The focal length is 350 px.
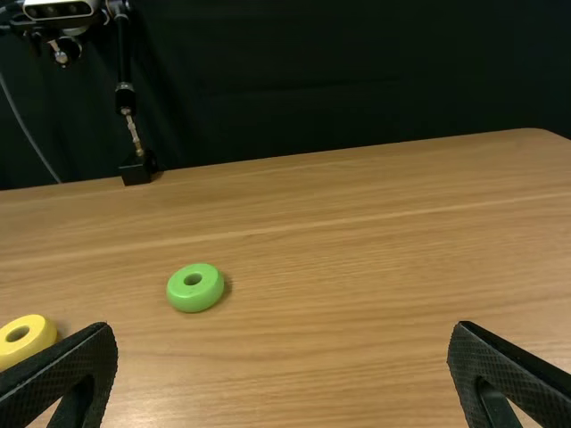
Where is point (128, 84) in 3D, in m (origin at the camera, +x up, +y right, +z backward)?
(0.223, -0.256, -0.581)

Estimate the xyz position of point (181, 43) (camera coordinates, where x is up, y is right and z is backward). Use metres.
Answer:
(0.317, -0.180, -0.630)

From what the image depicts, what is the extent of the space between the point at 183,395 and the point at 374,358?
142 millimetres

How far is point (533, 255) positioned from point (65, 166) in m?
0.82

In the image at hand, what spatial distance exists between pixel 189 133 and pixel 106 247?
356mm

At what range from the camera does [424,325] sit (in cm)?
27.6

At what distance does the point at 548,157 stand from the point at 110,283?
61.1 cm

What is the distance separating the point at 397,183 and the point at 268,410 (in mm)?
353

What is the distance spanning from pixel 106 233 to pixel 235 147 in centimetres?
34.5

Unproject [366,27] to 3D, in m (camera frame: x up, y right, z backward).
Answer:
(0.335, 0.153, -0.610)

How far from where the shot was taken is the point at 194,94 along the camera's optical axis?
2.216 ft

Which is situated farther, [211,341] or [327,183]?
[327,183]

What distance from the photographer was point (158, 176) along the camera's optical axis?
1.973 feet

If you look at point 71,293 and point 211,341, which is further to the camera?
point 71,293

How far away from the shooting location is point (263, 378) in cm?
25.3

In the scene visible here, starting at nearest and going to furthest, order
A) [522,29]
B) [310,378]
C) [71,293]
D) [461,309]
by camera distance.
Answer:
[310,378] < [461,309] < [71,293] < [522,29]

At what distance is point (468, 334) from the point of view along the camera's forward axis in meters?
0.08

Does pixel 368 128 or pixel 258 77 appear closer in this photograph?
pixel 258 77

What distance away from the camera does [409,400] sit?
0.742 feet

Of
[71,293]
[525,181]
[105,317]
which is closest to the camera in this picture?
[105,317]

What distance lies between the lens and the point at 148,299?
340 millimetres

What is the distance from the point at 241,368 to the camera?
0.859 feet

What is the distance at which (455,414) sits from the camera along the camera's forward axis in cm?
21.6
